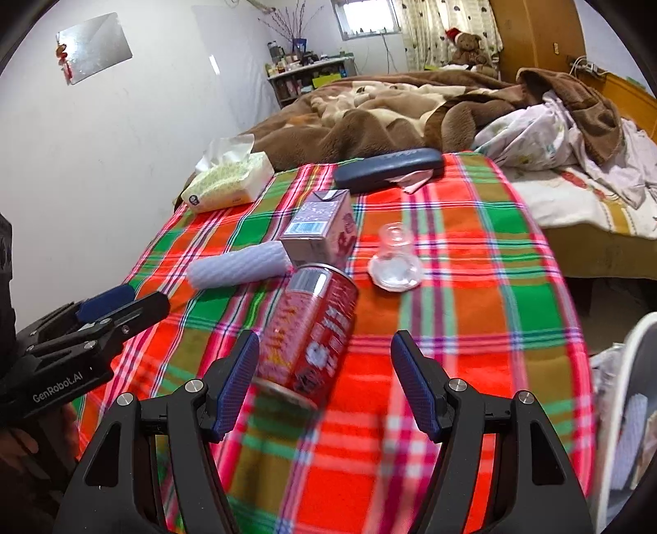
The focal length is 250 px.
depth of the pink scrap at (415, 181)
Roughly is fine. Roughly 28 centimetres
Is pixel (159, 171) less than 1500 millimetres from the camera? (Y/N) Y
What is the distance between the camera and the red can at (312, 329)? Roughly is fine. Roughly 14 centimetres
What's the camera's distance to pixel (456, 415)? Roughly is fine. Roughly 6 centimetres
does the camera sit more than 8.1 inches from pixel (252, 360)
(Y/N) N
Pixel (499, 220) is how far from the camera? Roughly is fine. Roughly 21 centimetres
